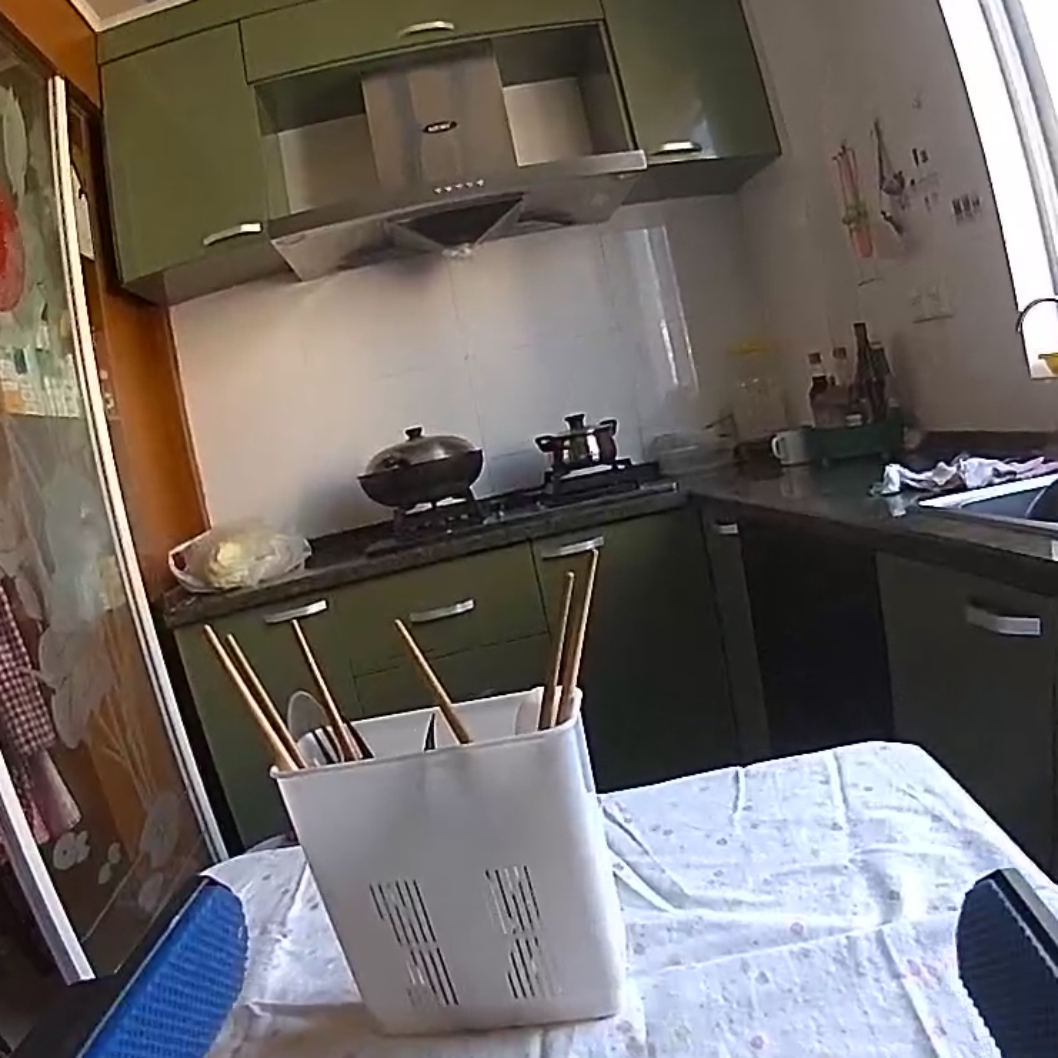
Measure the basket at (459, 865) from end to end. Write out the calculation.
True size ≈ 16.7 cm
Endpoints: (423, 710), (483, 1029)
Size in pixels = √((483 - 423)² + (1029 - 710)²) = 325 px
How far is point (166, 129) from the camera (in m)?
1.80
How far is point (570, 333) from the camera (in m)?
2.47
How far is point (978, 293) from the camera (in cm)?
159.1
